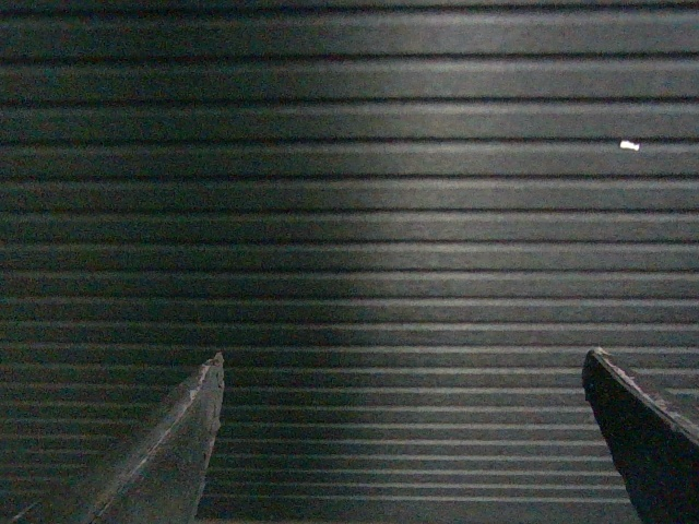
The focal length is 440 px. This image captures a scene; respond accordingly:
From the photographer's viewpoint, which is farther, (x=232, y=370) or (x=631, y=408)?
(x=232, y=370)

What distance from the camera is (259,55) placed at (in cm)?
24.4

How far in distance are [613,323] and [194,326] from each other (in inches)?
12.43

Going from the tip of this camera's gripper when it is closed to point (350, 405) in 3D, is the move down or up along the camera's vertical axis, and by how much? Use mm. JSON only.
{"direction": "down", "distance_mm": 92}

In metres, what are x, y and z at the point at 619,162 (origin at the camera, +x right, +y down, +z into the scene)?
(0.160, -0.068, 0.270)

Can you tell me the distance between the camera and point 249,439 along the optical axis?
15.62 inches

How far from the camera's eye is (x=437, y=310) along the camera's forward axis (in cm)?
32.6

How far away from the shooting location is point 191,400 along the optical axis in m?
0.084

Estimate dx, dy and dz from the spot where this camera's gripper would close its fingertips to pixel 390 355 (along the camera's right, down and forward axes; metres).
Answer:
(0.015, 0.043, 0.246)

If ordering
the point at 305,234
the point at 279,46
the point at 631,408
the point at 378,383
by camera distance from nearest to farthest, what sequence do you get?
the point at 631,408 → the point at 279,46 → the point at 305,234 → the point at 378,383

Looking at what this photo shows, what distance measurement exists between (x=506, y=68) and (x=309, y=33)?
11.2 centimetres

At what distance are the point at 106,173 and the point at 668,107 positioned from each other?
1.131 feet

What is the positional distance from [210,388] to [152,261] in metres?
0.248

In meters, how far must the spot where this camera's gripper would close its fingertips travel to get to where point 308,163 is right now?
0.198

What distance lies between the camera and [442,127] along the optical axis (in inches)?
10.32

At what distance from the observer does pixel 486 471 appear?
412 millimetres

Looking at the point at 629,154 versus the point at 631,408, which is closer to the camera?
the point at 631,408

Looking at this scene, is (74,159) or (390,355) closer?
(74,159)

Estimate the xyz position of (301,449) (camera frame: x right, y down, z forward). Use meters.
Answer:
(-0.053, 0.164, 0.405)

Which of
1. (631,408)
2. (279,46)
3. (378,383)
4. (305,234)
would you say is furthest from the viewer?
(378,383)

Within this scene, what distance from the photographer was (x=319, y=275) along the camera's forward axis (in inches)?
12.32

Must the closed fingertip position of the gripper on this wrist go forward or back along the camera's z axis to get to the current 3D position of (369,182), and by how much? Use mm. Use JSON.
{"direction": "forward", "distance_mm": 177}

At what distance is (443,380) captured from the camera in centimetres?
36.0

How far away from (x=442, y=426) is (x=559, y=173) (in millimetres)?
234

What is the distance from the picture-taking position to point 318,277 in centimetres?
31.3

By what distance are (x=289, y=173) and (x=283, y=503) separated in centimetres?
34.5

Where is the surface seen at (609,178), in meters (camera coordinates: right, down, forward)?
(0.159, -0.059, 0.278)
